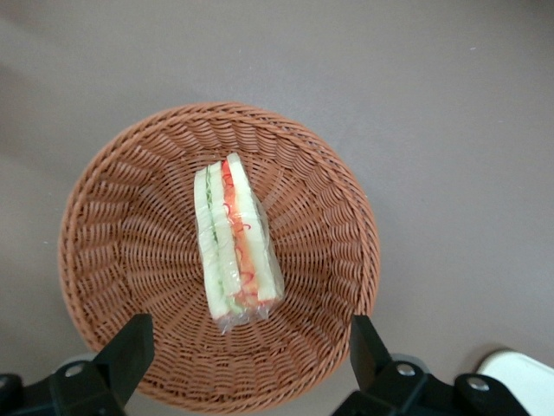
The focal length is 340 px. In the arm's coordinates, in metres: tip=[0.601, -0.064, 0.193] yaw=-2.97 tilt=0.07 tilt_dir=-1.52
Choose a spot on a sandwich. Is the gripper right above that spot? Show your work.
Sandwich: pixel (236, 242)
Spot straight below the gripper: (260, 276)
Gap right in the image: about -0.019 m
Gap up in the image: about 0.021 m
Image right, in the arm's axes = (cos(yaw), sin(yaw)) = (cos(-2.97), sin(-2.97)) = (-0.985, -0.171)
Image up, in the arm's axes = (-sin(yaw), cos(yaw)) = (0.171, -0.985)
Move = gap right * image right + gap up * image up = -0.019 * (-0.985, -0.171) + 0.021 * (0.171, -0.985) = (0.022, -0.017) m
Target = tip + move = (0.601, -0.064) + (0.022, -0.017) = (0.623, -0.081) m
Length of the move = sqrt(0.022^2 + (-0.017)^2) = 0.028 m
Lined up (within 0.02 m)? 0.028 >= 0.02, so no
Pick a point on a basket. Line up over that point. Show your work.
Basket: pixel (113, 182)
Spot straight below the gripper: (260, 276)
Gap right in the image: about -0.140 m
Gap up in the image: about 0.066 m
Image right, in the arm's axes = (cos(yaw), sin(yaw)) = (cos(-2.97), sin(-2.97)) = (-0.985, -0.171)
Image up, in the arm's axes = (-sin(yaw), cos(yaw)) = (0.171, -0.985)
Move = gap right * image right + gap up * image up = -0.140 * (-0.985, -0.171) + 0.066 * (0.171, -0.985) = (0.149, -0.041) m
Target = tip + move = (0.601, -0.064) + (0.149, -0.041) = (0.750, -0.105) m
Length of the move = sqrt(0.149^2 + (-0.041)^2) = 0.155 m
Already lined up (within 0.02 m)? 0.155 >= 0.02, so no
